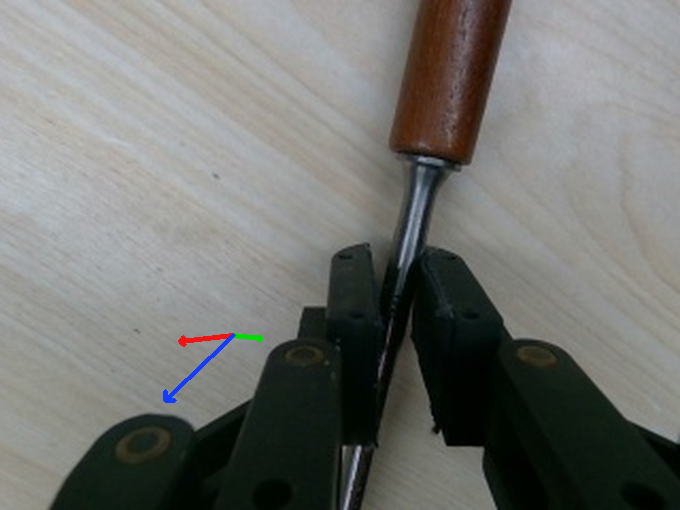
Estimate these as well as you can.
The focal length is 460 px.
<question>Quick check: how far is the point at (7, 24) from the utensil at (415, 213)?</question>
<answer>Roughly 9.9 cm in a straight line.</answer>
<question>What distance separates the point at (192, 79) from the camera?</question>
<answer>Around 10.5 cm.</answer>
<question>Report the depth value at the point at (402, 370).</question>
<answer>The depth is 10.7 cm.</answer>
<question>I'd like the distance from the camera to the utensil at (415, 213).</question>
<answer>8.5 cm from the camera.</answer>
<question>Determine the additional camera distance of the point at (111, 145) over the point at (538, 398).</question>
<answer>The point at (111, 145) is 4.8 cm farther back.</answer>
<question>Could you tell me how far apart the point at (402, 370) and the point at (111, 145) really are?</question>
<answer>Close to 8.5 cm.</answer>
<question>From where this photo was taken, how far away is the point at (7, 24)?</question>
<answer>About 10.3 cm.</answer>
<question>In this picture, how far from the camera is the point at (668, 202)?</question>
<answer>It's about 11.1 cm away.</answer>
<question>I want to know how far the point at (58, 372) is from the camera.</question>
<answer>I'd estimate 11.8 cm.</answer>
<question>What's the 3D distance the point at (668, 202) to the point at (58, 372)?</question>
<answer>They're about 15.8 cm apart.</answer>
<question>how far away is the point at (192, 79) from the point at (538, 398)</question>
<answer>9.5 cm or so.</answer>
